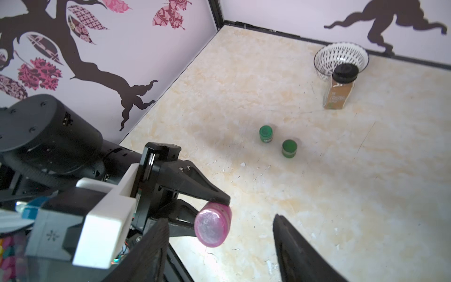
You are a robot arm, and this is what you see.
> How far would the fingers have to move in a straight line to touch the magenta lid at (213, 217)? Use a full sentence.
From the fingertips, the distance to the magenta lid at (213, 217) comes to 2.2 inches.
> How far is the ground cinnamon jar at (345, 73) displaced sideways from the gripper fingers? Use a full sentence.
The left/right displacement of the ground cinnamon jar at (345, 73) relative to the tool tip is 10.2 inches right.
> Tell me the along-axis distance from the gripper's tips to the ground cinnamon jar at (345, 73). Use a full sentence.
The forward offset of the ground cinnamon jar at (345, 73) from the gripper's fingertips along the gripper's pointing direction is 11.3 inches.
